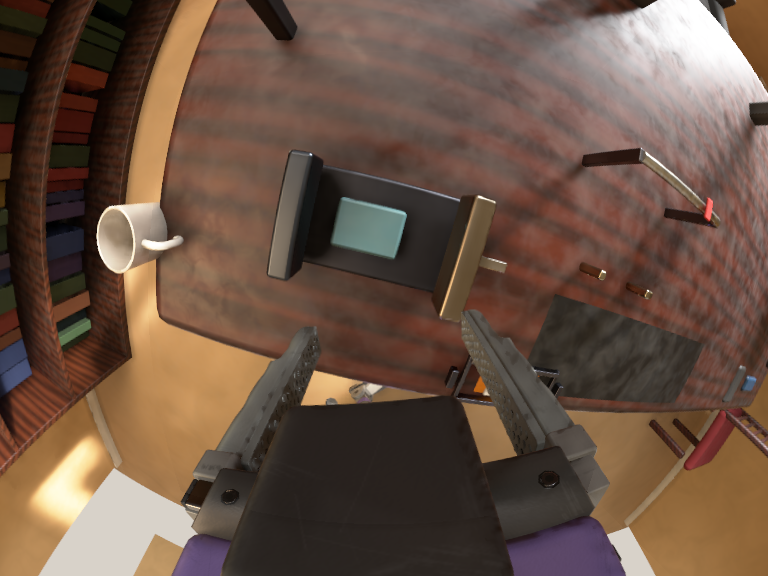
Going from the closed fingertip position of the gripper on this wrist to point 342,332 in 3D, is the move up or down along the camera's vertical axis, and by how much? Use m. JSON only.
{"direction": "down", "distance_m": 0.033}

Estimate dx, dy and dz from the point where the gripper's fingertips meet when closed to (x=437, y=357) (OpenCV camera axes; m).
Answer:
(0.070, 0.070, 0.231)

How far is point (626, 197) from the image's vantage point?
0.326 meters

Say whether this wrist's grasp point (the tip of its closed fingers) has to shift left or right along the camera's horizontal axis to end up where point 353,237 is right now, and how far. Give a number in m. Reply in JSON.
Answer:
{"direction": "left", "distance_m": 0.036}

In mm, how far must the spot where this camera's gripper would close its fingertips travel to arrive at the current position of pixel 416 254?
198

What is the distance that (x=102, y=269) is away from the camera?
1120 mm

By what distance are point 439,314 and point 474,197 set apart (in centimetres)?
12.1

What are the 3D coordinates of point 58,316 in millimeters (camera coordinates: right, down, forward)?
(-1706, 149, 901)

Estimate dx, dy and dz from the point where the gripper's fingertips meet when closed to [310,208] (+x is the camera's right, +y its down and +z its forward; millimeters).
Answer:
(-81, -109, 137)

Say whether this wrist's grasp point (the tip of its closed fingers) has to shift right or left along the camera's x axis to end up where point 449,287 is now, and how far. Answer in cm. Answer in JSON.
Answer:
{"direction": "right", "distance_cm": 6.1}

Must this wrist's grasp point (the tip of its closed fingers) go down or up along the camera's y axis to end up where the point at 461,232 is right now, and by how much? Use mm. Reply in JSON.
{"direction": "up", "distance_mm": 79}

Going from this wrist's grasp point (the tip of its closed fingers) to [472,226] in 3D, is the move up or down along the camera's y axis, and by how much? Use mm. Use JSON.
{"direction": "up", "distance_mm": 83}

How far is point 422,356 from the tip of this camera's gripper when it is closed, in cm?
24.5

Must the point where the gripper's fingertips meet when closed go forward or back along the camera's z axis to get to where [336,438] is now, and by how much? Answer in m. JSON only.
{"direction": "back", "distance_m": 0.127}

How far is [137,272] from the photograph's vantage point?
1.177 meters

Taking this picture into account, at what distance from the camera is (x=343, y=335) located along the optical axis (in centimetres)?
38.8

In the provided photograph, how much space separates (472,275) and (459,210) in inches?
2.91

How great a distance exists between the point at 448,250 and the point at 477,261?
0.146 feet

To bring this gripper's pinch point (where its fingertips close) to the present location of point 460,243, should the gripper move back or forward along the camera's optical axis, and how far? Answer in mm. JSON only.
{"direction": "forward", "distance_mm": 113}

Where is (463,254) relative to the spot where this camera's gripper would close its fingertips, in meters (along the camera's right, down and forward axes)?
(0.073, -0.057, 0.113)
